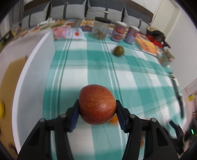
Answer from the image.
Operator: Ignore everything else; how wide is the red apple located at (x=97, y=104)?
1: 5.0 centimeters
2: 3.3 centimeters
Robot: 1
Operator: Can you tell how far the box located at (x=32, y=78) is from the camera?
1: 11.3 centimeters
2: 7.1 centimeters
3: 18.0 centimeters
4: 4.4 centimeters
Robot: 1
